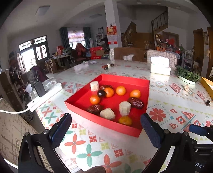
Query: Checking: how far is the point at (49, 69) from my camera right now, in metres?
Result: 3.67
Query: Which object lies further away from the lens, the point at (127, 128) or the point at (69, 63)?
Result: point at (69, 63)
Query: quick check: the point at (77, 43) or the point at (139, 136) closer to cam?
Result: point at (139, 136)
